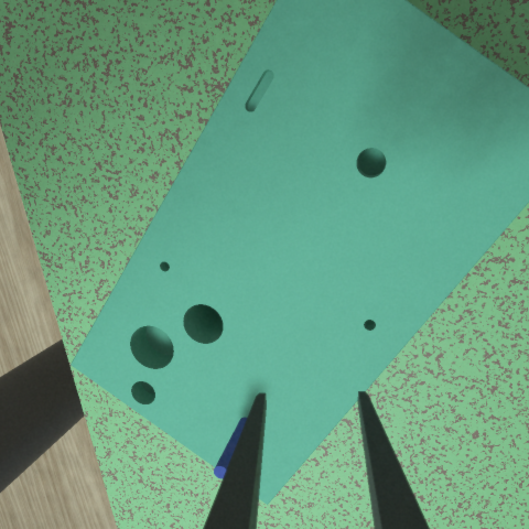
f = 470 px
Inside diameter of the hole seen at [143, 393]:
0.5 inches
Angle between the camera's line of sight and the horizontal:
69°
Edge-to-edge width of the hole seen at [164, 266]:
0.2 inches
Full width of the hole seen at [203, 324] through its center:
0.8 inches
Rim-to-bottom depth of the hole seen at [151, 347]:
0.6 inches
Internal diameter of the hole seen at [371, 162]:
0.5 inches
